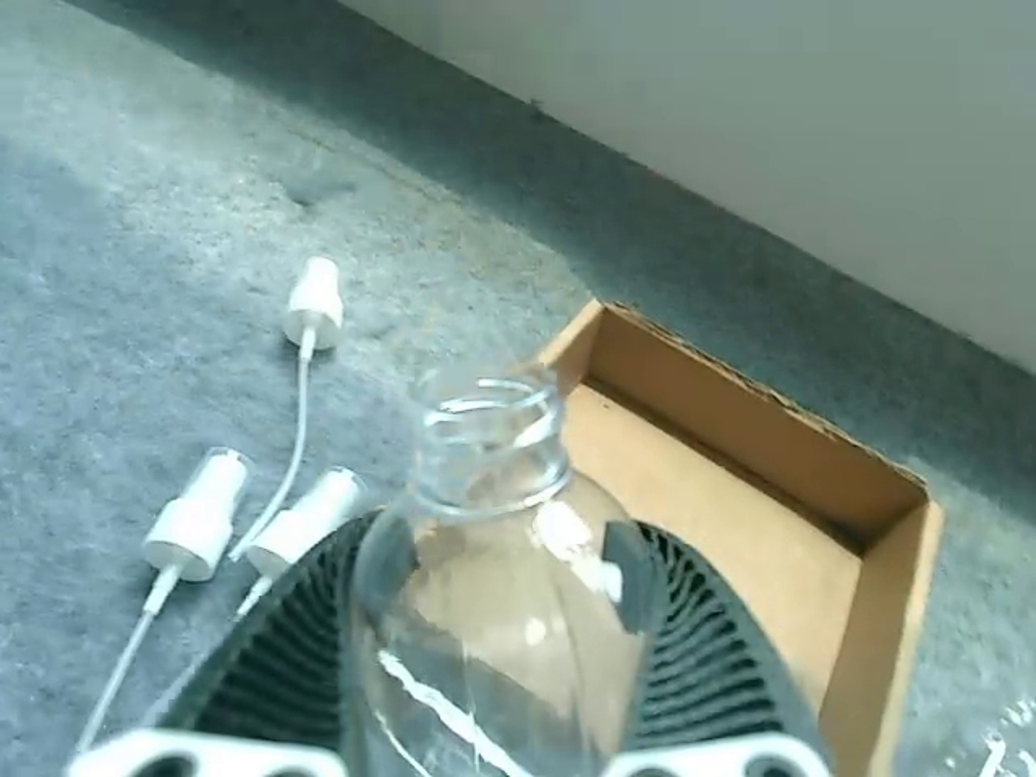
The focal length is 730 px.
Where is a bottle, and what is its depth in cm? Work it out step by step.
Position in the image: (502, 598)
Endpoints: (355, 570), (653, 573)
Apparent span = √((653 − 355)² + (573 − 570)²) = 298 px
Real span ≈ 4.2 cm
Depth = focal length × real span ÷ apparent span = 730 × 4.2 ÷ 298 = 10.3 cm
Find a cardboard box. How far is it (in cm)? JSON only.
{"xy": [818, 530], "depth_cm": 30.3}
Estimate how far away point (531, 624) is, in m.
0.10
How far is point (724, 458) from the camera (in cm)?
31.7
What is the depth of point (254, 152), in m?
0.38
